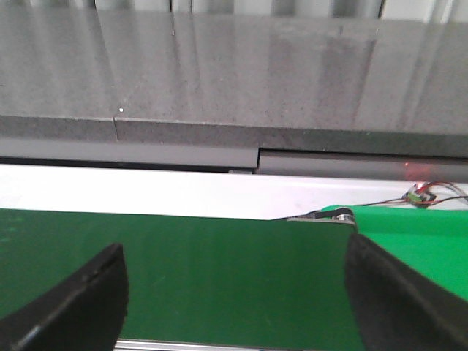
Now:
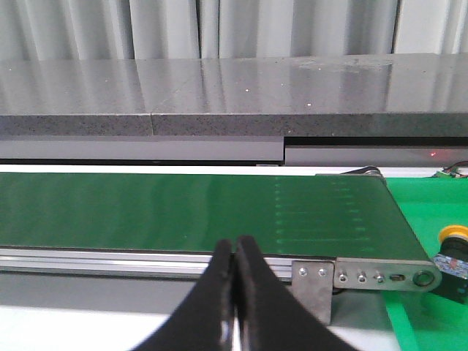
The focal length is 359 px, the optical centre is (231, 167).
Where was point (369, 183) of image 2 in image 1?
[341, 234]
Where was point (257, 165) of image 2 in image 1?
[230, 172]
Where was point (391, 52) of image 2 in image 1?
[379, 13]
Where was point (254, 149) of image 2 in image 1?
[227, 156]
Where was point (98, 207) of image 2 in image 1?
[56, 268]
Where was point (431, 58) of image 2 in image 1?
[417, 30]
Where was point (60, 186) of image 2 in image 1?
[14, 231]
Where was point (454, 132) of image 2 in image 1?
[431, 152]
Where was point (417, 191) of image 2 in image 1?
[387, 222]
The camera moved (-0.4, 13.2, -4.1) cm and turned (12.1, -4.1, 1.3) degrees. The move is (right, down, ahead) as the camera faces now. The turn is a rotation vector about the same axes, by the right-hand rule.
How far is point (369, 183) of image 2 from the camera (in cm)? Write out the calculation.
Same point in image 1: (341, 234)
Lens distortion: small
Corrected for the turn = (341, 234) rotated by (-12.1, 4.1, -1.3) degrees = (381, 317)
Disparity in y = 317 - 183 = 134 px
Pixels from centre = 317 - 167 = 150 px
Depth = (focal length · move down - pixels from centre · move ahead) / disparity = (359 · 13.2 - 150 · (-4.1)) / 134 = (4738.8 - (-615)) / 134 = 5353.8 / 134 = 40.0 cm
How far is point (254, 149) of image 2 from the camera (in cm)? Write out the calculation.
Same point in image 1: (227, 156)
Lens distortion: small
Corrected for the turn = (227, 156) rotated by (-12.1, 4.1, -1.3) degrees = (254, 232)
Disparity in y = 232 - 149 = 83 px
Pixels from centre = 232 - 167 = 65 px
Depth = (focal length · move down - pixels from centre · move ahead) / disparity = (359 · 13.2 - 65 · (-4.1)) / 83 = (4738.8 - (-266.5)) / 83 = 5005.3 / 83 = 60.3 cm
